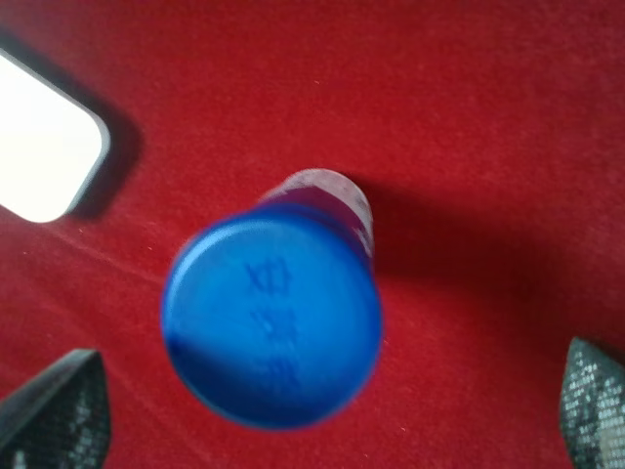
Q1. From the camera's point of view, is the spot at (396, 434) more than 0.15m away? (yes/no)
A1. Yes

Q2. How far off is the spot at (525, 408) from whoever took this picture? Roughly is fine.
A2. Roughly 0.31m.

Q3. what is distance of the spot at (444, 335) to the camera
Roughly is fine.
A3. Roughly 0.31m.

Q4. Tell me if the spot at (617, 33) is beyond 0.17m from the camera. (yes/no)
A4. Yes

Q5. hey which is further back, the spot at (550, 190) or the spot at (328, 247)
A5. That would be the spot at (550, 190).

